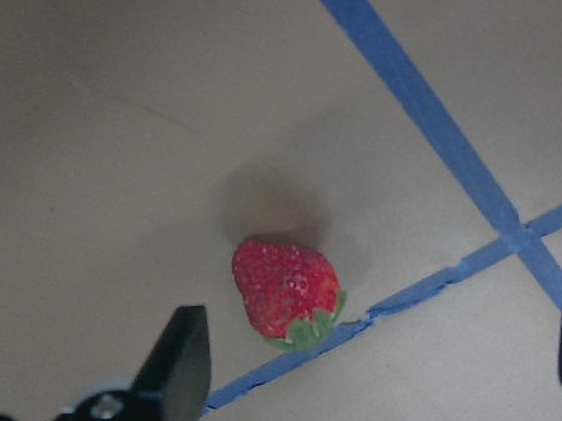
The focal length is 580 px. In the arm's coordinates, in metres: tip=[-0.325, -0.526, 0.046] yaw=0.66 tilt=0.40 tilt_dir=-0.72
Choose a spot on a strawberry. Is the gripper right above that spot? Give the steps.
Strawberry: at (289, 285)
Going straight down, the gripper lands at: (365, 221)
Gap right in the picture ≈ -0.026 m
Gap up in the picture ≈ -0.005 m
Picture right, in the arm's axes = (cos(yaw), sin(yaw)) = (cos(0.66), sin(0.66)) = (0.790, 0.613)
Picture up, in the arm's axes = (-sin(yaw), cos(yaw)) = (-0.613, 0.790)
Move = gap right × picture right + gap up × picture up = -0.026 × (0.790, 0.613) + (-0.005) × (-0.613, 0.790) = (-0.017, -0.020) m
New position = tip + move = (-0.325, -0.526) + (-0.017, -0.020) = (-0.342, -0.546) m
Length of the move = √((-0.017)² + (-0.020)²) = 0.026 m
Lined up (within 0.02 m)? 0.026 ≥ 0.02, so no
